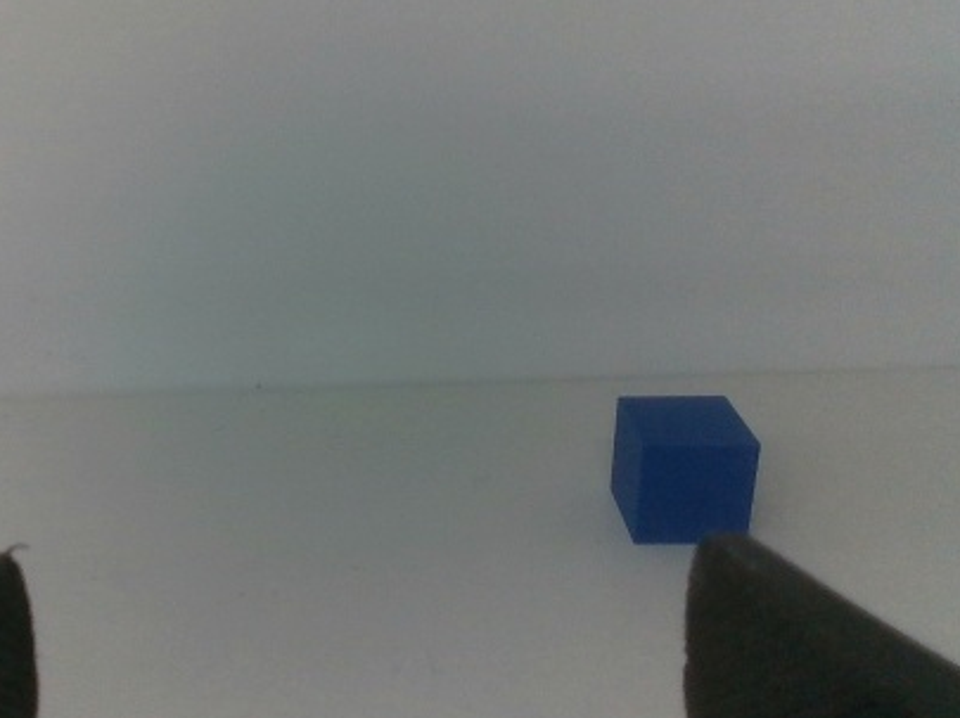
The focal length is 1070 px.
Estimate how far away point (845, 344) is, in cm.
64.5
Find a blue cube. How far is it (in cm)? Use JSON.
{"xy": [686, 441], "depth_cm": 46.2}
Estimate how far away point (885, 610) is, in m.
0.439
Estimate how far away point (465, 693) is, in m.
0.400
